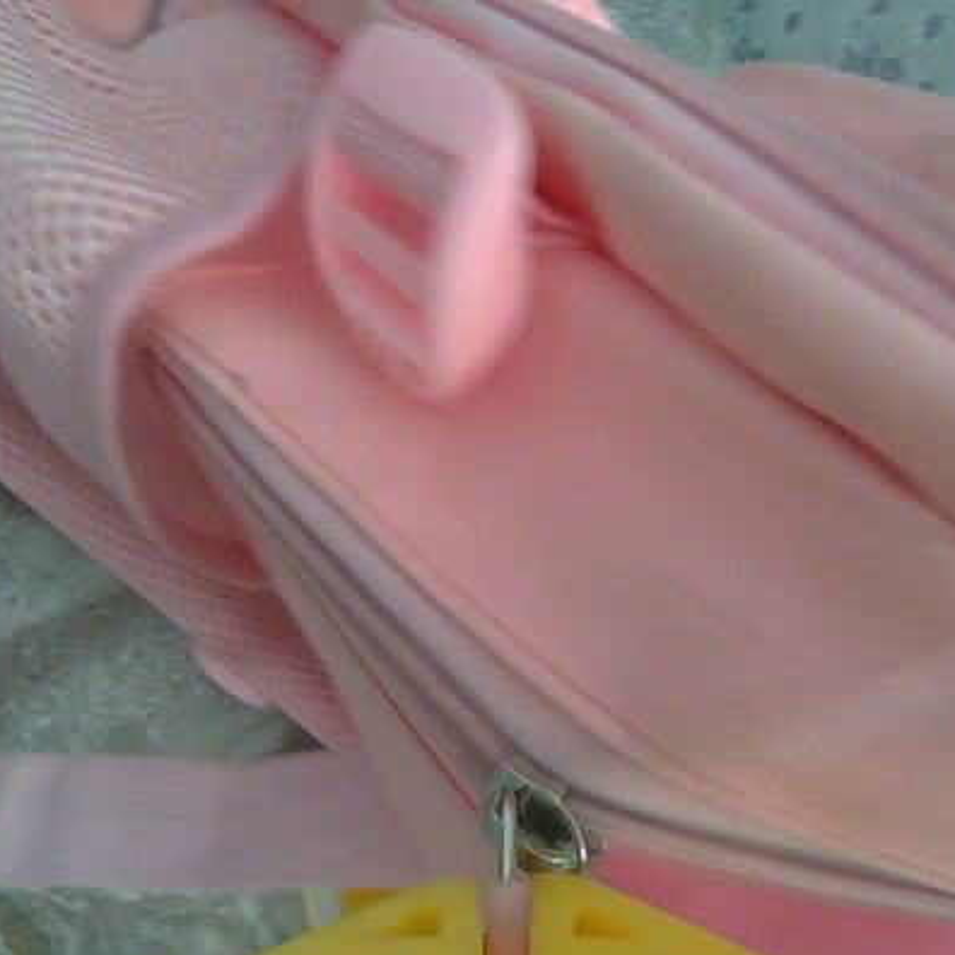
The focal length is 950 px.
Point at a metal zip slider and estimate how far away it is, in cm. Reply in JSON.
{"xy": [526, 818], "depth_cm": 8.9}
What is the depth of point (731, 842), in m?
0.087
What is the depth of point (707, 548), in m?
0.106
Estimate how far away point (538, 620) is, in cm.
9.7
